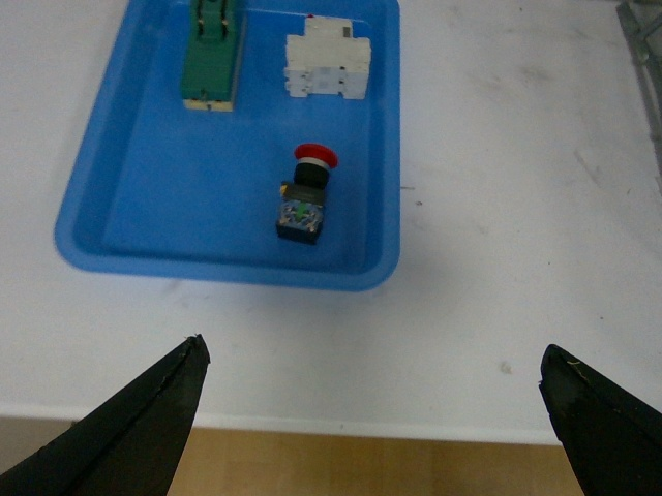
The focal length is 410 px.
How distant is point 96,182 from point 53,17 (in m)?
0.23

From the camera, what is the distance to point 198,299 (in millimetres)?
328

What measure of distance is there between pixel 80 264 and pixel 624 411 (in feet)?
1.07

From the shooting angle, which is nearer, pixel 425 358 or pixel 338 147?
pixel 425 358

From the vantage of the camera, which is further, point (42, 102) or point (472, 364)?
point (42, 102)

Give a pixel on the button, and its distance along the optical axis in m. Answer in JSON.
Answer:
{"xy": [305, 195], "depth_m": 0.328}

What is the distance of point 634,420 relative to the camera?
0.07 metres

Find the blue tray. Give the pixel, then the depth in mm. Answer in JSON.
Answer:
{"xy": [136, 207], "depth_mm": 352}

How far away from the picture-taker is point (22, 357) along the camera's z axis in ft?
1.00

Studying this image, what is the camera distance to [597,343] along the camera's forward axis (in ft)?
1.09

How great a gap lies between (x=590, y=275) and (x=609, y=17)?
32.6 cm

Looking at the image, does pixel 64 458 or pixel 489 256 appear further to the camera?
pixel 489 256

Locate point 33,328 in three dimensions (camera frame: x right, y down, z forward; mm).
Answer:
(-228, 57, 313)

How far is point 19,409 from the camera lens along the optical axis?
292 millimetres

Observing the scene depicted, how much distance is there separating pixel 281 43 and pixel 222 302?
274 millimetres

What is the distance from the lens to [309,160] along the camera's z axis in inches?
13.28

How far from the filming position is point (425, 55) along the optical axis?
43.1 centimetres

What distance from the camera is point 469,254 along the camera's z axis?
35.6 cm

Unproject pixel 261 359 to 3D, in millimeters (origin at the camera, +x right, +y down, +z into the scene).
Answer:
(-53, 80, 316)
